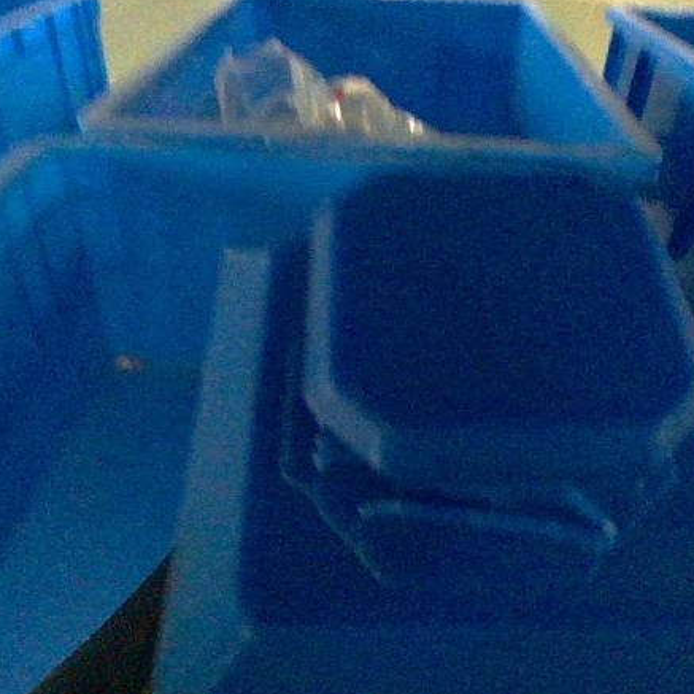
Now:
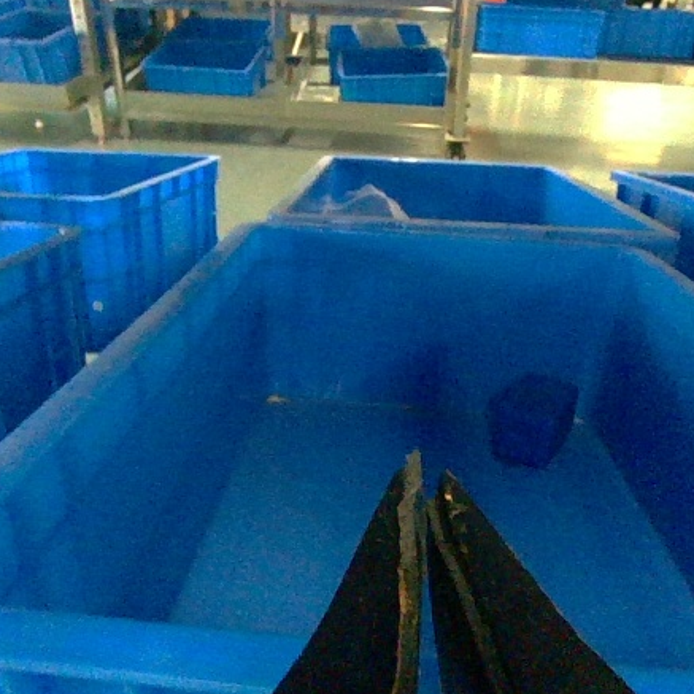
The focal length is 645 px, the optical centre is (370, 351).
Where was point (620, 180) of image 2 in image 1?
[616, 22]
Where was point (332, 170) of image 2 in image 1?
[240, 9]
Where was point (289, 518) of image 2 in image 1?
[99, 567]
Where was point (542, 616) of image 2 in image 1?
on the gripper
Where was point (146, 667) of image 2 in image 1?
out of view
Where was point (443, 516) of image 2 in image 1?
on the gripper
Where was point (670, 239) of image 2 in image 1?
[647, 155]
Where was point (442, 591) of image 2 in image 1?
on the gripper
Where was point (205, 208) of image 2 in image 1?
[82, 58]
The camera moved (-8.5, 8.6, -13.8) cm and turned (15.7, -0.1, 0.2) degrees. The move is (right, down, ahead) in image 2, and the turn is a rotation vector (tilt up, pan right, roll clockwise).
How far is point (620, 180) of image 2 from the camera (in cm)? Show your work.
Same point in image 1: (616, 22)
Lens distortion: small
With the camera's turn undone = (616, 22) rotated by (-15.7, 0.1, -0.2) degrees = (594, 221)
Shift in y = 221 - 180 = 41 px
Pixels from centre = 221 - 351 = -130 px
Depth = (focal length · move down - pixels from centre · move ahead) / shift = (645 · 8.6 - (-130) · (-13.8)) / 41 = (5547 - 1794) / 41 = 3753 / 41 = 91.5 cm
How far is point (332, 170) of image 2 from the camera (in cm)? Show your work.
Same point in image 1: (240, 9)
Lens distortion: small
With the camera's turn undone = (240, 9) rotated by (-15.7, 0.1, -0.2) degrees = (253, 212)
Shift in x = 253 - 332 = -79 px
Pixels from centre = 253 - 370 = -117 px
Depth = (focal length · move right - pixels from centre · move ahead) / shift = (645 · (-8.5) - (-117) · (-13.8)) / (-79) = (-5482.5 - 1614.6) / (-79) = -7097.1 / (-79) = 89.8 cm
